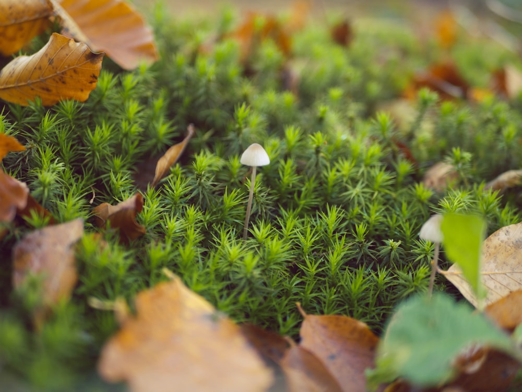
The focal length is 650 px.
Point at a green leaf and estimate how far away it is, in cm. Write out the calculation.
Position in the image: (431, 341)
Edges: (367, 372), (489, 321)
Apparent size = sqrt((489 - 367)^2 + (372 - 321)^2) = 132 px
True size: about 4.4 cm
Depth = focal length * true size / apparent size = 650 * 4.4 / 132 = 21.7 cm
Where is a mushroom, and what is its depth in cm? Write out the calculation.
Position in the image: (253, 161)
Edges: (245, 239), (256, 143)
Apparent size = sqrt((256 - 245)^2 + (239 - 143)^2) = 97 px
True size: about 4.2 cm
Depth = focal length * true size / apparent size = 650 * 4.2 / 97 = 28.1 cm
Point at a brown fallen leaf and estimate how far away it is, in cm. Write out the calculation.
Position in the image: (49, 261)
Edges: (36, 323), (57, 225)
Apparent size = sqrt((57 - 36)^2 + (323 - 225)^2) = 100 px
True size: about 3.6 cm
Depth = focal length * true size / apparent size = 650 * 3.6 / 100 = 23.4 cm
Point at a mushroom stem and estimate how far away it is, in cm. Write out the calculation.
Position in the image: (249, 203)
Edges: (244, 239), (254, 166)
Apparent size = sqrt((254 - 244)^2 + (239 - 166)^2) = 74 px
True size: about 3.2 cm
Depth = focal length * true size / apparent size = 650 * 3.2 / 74 = 28.1 cm
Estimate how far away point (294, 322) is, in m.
0.259
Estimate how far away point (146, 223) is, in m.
0.271
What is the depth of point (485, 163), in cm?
34.7
